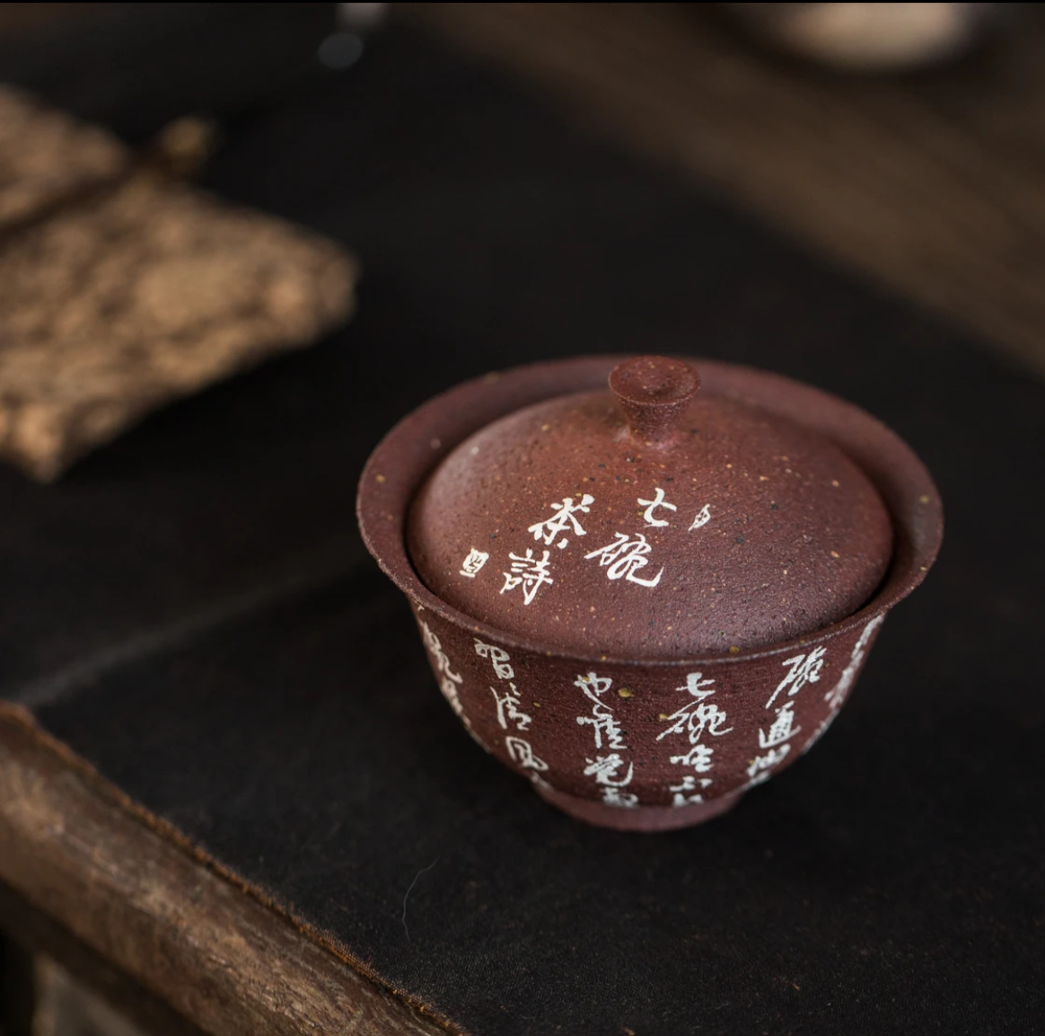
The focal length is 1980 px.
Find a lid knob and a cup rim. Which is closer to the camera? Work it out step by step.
Lid knob: pixel (654, 395), depth ≈ 31.2 cm
Cup rim: pixel (586, 376), depth ≈ 36.3 cm
Compare the depths: 31.2 < 36.3
Closer to the camera: lid knob
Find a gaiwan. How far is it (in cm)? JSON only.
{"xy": [647, 570], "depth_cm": 30.6}
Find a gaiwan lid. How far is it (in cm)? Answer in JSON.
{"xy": [649, 524], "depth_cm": 30.9}
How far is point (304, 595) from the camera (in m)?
0.407
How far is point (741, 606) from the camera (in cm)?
30.5
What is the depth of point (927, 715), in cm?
37.9
